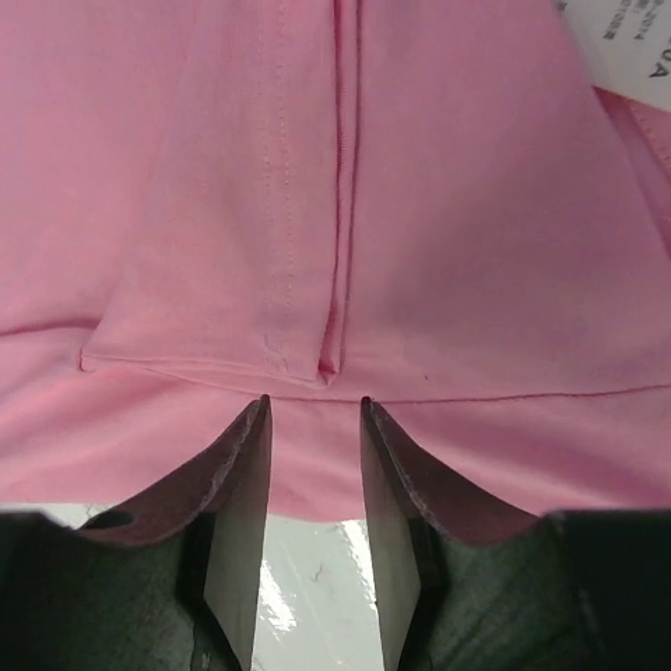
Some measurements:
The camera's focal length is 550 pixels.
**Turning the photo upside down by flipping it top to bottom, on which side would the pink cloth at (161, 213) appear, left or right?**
left

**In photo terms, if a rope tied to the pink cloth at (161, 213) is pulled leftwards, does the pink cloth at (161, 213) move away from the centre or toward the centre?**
away from the centre

